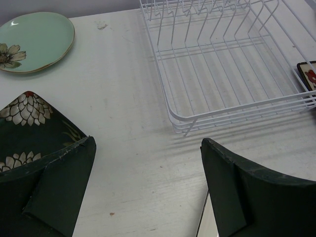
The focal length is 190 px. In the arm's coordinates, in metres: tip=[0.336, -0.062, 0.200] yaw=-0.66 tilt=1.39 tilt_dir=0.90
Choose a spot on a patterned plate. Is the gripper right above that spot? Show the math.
Patterned plate: at (309, 74)
Spot straight below the gripper: (151, 187)
Gap right in the image: about 0.325 m
Gap up in the image: about 0.218 m
Image right, in the arm's axes = (cos(yaw), sin(yaw)) = (cos(-0.66), sin(-0.66)) = (0.790, -0.613)
Image up, in the arm's axes = (-sin(yaw), cos(yaw)) = (0.613, 0.790)
Move = gap right * image right + gap up * image up = 0.325 * (0.790, -0.613) + 0.218 * (0.613, 0.790) = (0.390, -0.027) m
New position = tip + move = (0.336, -0.062) + (0.390, -0.027) = (0.726, -0.089) m
Distance to move = sqrt(0.390^2 + (-0.027)^2) = 0.391 m
Lined up (within 0.02 m)? 0.391 >= 0.02, so no
